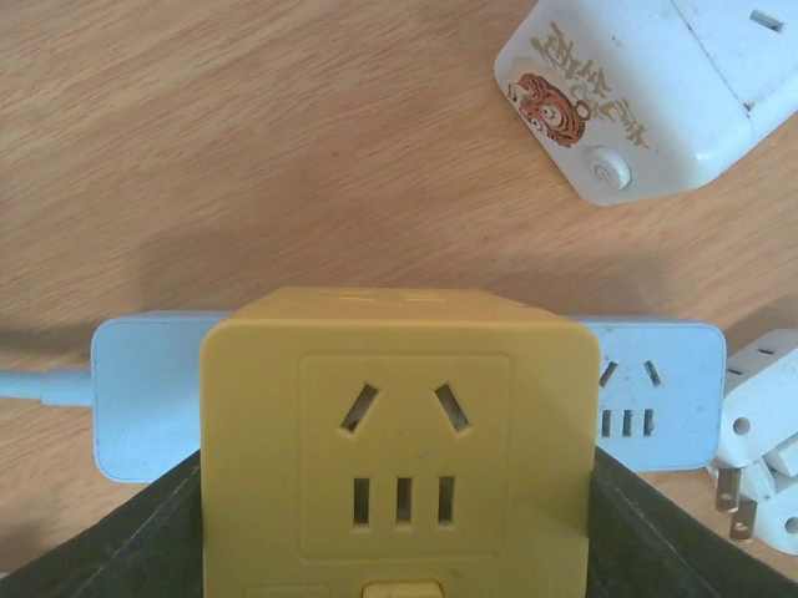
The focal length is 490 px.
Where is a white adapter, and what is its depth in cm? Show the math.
Pixel: (754, 466)
Edge pixels: (753, 343), (753, 535)
Size in pixels = 535 - 343 = 192 px
Actual size ≈ 6.1 cm
Depth = focal length * actual size / size in pixels = 490 * 6.1 / 192 = 15.6 cm
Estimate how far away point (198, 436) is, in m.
0.124
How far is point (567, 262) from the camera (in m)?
0.160
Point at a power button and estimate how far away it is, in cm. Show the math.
Pixel: (611, 168)
Edge pixels: (592, 150), (626, 185)
Size in pixels = sqrt((626 - 592)^2 + (185 - 150)^2) = 49 px
Actual size ≈ 1.3 cm
Depth = focal length * actual size / size in pixels = 490 * 1.3 / 49 = 13.0 cm
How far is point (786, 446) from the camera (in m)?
0.156
